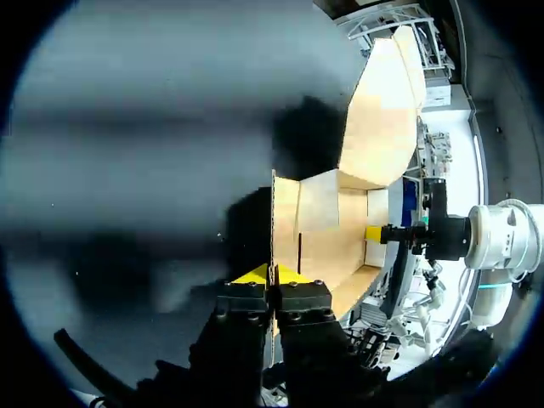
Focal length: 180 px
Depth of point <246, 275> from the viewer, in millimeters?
About 93 mm.
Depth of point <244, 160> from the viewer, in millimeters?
About 126 mm.
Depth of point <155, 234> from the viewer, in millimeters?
About 87 mm.
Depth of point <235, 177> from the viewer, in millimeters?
About 121 mm.
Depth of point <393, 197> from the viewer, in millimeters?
About 443 mm.
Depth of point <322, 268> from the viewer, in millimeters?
About 190 mm.
